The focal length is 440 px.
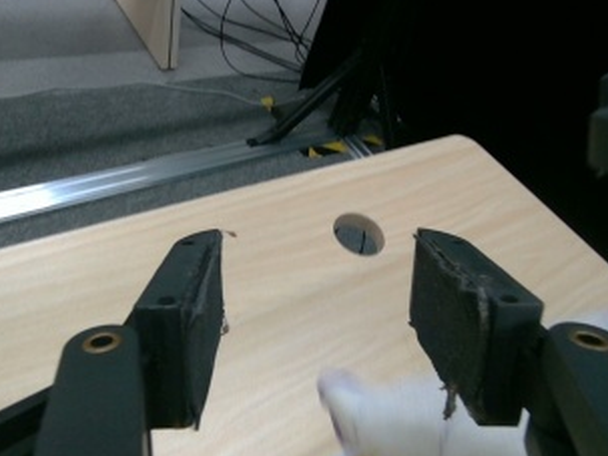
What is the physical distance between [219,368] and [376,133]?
1359 millimetres

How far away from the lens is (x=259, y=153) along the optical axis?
1.372 metres

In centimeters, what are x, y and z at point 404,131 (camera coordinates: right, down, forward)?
(31.1, -30.0, 137.2)

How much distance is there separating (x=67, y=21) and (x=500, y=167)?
1651mm

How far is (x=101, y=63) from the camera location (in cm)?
145.2

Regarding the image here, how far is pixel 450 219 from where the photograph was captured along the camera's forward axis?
448 millimetres

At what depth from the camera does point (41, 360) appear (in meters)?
0.255

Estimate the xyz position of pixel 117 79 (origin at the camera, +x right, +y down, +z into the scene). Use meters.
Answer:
(-0.621, -0.494, 1.422)

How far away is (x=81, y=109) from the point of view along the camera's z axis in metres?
1.288

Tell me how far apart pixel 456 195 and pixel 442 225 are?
5.7 centimetres

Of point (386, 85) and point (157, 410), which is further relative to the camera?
point (386, 85)

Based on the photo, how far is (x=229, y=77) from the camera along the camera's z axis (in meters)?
1.612

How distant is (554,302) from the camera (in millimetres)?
414

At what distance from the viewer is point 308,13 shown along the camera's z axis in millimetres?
1891

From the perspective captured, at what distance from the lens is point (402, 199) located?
1.465 feet

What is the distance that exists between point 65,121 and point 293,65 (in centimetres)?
91.5

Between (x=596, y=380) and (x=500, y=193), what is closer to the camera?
(x=596, y=380)

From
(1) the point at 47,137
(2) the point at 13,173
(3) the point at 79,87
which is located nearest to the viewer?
(2) the point at 13,173

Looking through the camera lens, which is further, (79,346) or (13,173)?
(13,173)

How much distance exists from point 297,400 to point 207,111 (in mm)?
1307

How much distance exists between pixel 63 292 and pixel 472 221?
0.379 metres

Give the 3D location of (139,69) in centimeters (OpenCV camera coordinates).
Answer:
(-57.3, -55.2, 149.2)

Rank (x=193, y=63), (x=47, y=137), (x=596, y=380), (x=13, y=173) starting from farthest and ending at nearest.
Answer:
(x=193, y=63), (x=47, y=137), (x=13, y=173), (x=596, y=380)
